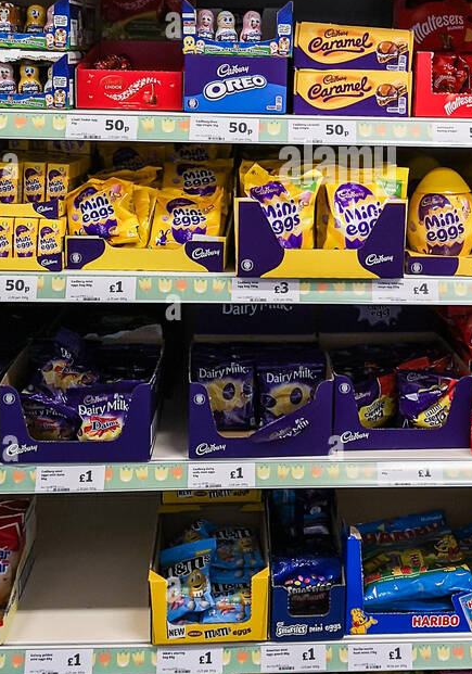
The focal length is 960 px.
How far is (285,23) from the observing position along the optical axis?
1970 millimetres

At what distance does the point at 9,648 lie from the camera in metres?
2.22

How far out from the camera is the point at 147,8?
224 centimetres

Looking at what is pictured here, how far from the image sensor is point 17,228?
2.09 m

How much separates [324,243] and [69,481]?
742 mm

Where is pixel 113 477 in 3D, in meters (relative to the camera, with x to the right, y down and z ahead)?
(-0.26, 0.29, 2.16)

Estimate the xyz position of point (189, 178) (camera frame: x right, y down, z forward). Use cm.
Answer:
(-11, -36, 218)

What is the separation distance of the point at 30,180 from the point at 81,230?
159 millimetres

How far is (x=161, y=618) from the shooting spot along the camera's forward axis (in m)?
2.18

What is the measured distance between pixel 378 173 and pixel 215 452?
27.6 inches

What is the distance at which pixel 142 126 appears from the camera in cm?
201

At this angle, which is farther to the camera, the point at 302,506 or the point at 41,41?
the point at 302,506

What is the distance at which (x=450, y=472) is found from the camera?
2132 millimetres

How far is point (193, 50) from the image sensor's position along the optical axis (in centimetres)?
198

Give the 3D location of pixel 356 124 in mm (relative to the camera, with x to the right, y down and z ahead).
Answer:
(256, -453, 1998)

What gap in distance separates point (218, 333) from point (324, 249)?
575 millimetres

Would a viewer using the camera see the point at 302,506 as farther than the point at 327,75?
Yes

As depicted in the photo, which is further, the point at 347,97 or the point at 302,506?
the point at 302,506

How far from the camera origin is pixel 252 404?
7.39 ft

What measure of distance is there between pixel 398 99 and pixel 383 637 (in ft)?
3.92

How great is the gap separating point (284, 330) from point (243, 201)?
0.61 metres
